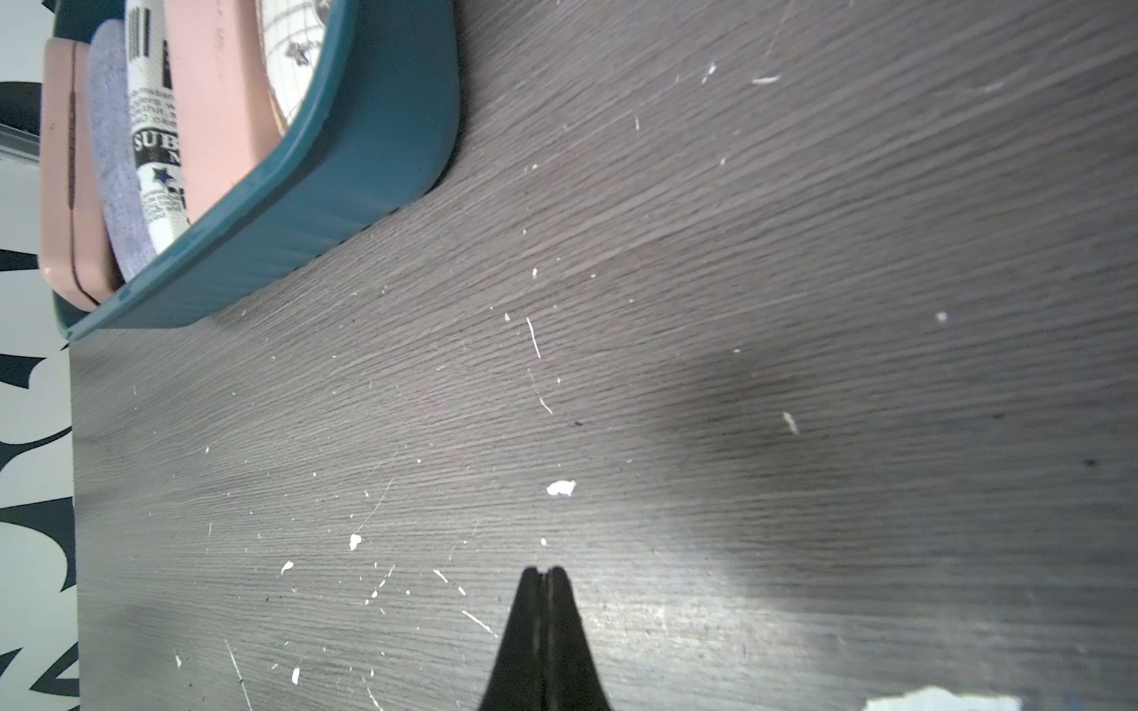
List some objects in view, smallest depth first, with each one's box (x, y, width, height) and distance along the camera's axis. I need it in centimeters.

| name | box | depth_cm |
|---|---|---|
| blue plastic bin | [55, 0, 405, 340] | 14.0 |
| pink case | [165, 0, 116, 223] | 15.7 |
| white printed tube | [124, 0, 65, 254] | 18.7 |
| gray fabric case | [87, 20, 69, 261] | 23.1 |

